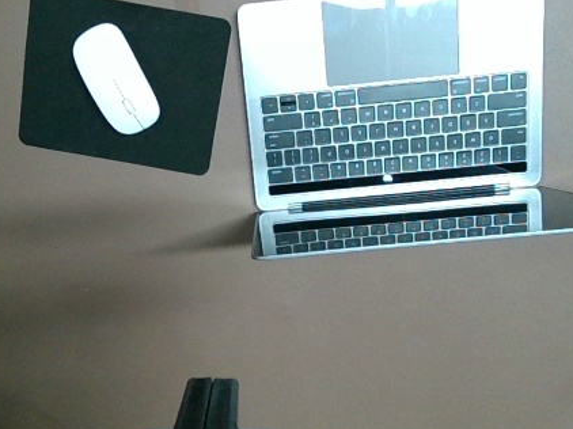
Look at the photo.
(1) How wide is the keyboard at (395, 129) where the fingers would close on it?
Solution: 9.4 centimetres
(2) How far from the camera would you say the laptop at (395, 99) is?
Solution: 53.8 centimetres
(3) Can you estimate how long the keyboard at (395, 129) is?
Solution: 27.2 centimetres
